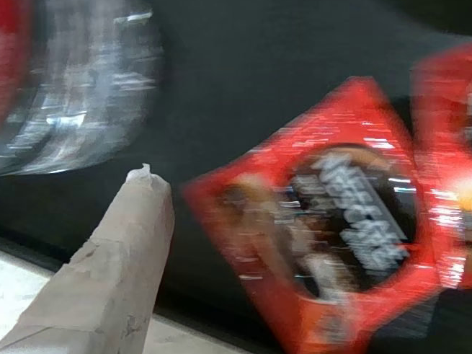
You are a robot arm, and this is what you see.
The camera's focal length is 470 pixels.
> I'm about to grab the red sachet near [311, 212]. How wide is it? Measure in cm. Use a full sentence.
The width of the red sachet near [311, 212] is 5.6cm.
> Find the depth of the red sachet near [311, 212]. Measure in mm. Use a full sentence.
Seen from the camera, the red sachet near [311, 212] lies at a depth of 128mm.
